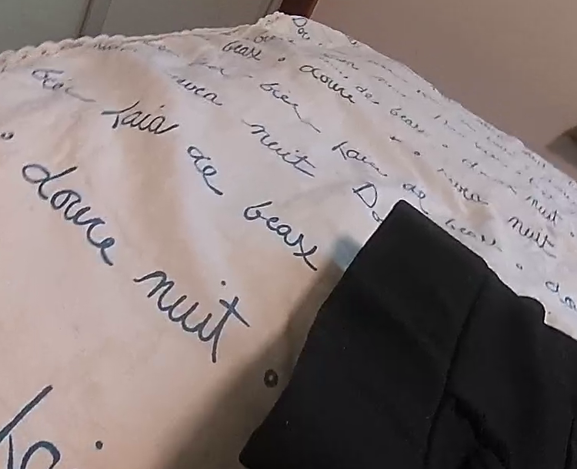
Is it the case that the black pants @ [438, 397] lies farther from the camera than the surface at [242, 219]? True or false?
false
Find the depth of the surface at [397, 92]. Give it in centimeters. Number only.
49.9
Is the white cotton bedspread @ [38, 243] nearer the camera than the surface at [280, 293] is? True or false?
true
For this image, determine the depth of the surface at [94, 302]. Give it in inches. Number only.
5.8
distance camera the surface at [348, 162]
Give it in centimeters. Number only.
31.3
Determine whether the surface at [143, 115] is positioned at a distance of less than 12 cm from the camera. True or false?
false
